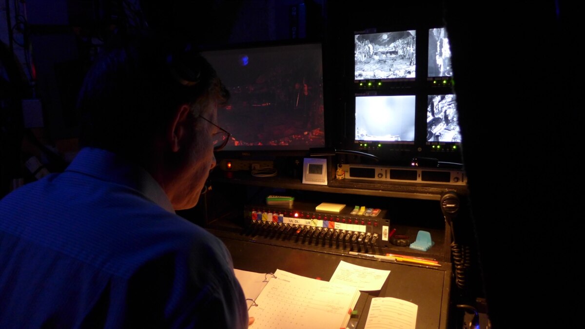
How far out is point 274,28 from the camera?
196 cm

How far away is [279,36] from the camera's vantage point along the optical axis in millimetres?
1755

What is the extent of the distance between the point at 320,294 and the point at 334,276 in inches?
5.3

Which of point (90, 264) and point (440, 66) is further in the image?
point (440, 66)

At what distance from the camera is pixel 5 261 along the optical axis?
0.65 meters

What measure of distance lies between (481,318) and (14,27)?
231 centimetres

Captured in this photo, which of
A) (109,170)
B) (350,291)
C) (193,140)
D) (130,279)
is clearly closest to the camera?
(130,279)

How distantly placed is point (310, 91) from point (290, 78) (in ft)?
0.33

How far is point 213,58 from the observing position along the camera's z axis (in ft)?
5.40

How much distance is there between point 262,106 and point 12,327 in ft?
3.81

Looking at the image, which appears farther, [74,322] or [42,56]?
[42,56]

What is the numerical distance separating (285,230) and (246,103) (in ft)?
1.80

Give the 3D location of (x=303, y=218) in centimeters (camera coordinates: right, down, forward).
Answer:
(4, 21, 155)

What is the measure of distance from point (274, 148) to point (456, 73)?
1.38 meters

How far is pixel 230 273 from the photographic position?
2.06 ft

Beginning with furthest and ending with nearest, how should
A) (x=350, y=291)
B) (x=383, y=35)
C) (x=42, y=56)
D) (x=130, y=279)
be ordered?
(x=42, y=56), (x=383, y=35), (x=350, y=291), (x=130, y=279)

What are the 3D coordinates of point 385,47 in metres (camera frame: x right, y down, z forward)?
(0.34, -0.43, 1.42)

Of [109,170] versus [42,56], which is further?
[42,56]

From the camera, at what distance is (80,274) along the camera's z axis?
0.57m

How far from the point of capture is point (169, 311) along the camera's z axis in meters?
0.53

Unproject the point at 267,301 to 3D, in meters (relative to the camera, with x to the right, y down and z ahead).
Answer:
(-0.07, 0.41, 1.17)

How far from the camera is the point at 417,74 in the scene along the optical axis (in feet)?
4.56

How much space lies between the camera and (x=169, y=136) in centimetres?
83
